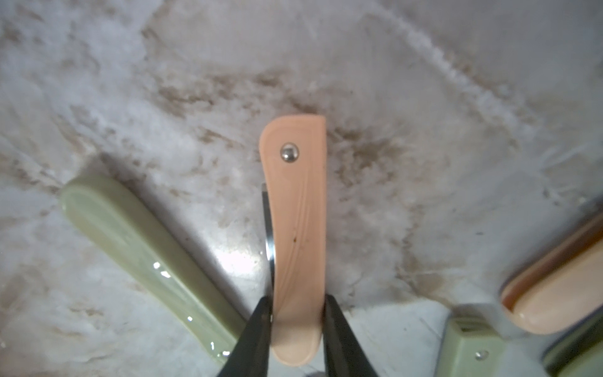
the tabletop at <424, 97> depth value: 7 centimetres
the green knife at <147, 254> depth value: 8 centimetres
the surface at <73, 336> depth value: 11 centimetres
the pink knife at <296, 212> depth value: 7 centimetres
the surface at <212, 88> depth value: 7 centimetres
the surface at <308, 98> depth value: 7 centimetres
